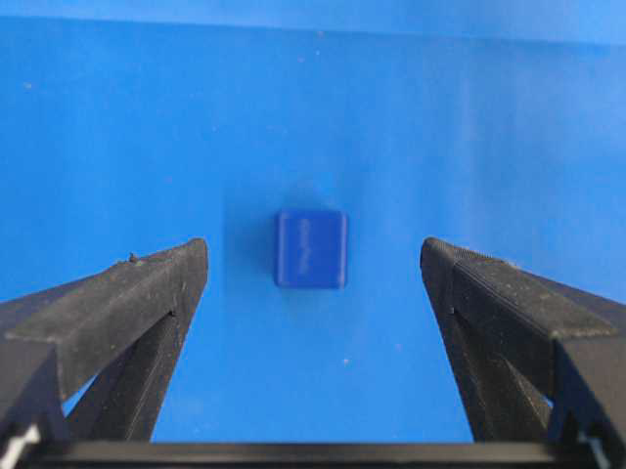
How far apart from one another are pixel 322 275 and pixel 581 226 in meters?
0.169

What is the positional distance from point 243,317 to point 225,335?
15mm

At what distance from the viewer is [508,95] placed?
372mm

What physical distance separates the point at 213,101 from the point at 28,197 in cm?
12.1

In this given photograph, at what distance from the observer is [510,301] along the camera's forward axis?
4.33 inches

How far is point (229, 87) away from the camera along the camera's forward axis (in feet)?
1.193

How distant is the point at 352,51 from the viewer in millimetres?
366

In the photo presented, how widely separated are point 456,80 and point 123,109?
0.196 metres

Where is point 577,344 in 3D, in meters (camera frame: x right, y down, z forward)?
(0.040, 0.017, 0.091)

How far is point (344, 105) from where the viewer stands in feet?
1.206

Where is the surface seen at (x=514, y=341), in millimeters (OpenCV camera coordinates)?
(36, 19, 105)

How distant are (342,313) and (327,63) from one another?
5.81 inches

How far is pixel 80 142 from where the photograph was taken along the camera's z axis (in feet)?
1.183

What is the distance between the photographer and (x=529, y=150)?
37.5 cm

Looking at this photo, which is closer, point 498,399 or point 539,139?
point 498,399

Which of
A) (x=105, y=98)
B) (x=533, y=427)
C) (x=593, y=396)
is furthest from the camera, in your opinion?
(x=105, y=98)

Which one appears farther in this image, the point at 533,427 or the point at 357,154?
the point at 357,154

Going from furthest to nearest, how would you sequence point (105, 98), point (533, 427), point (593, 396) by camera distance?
point (105, 98) → point (533, 427) → point (593, 396)

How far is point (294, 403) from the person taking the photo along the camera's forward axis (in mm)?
370

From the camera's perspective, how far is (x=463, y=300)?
0.132m

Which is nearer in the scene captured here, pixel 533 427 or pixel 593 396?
pixel 593 396

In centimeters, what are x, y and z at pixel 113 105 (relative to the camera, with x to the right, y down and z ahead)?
(-10.9, -7.3, 36.1)

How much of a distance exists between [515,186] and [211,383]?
217mm
